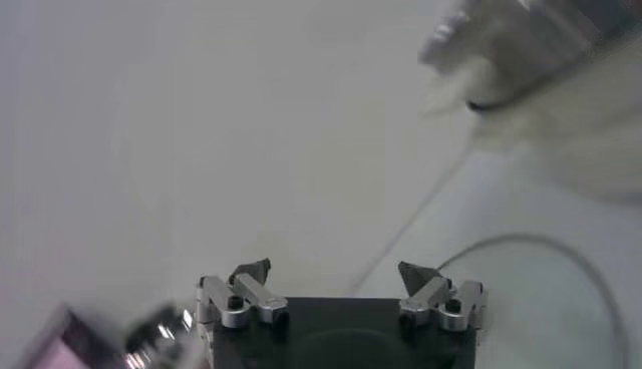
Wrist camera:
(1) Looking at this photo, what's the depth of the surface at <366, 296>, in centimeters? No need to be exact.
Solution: Approximately 61 cm.
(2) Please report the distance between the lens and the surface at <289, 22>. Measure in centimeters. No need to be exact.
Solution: Approximately 61 cm.
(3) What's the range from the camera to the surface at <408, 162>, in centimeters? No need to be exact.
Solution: Approximately 65 cm.
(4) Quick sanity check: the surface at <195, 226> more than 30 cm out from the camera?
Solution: Yep.
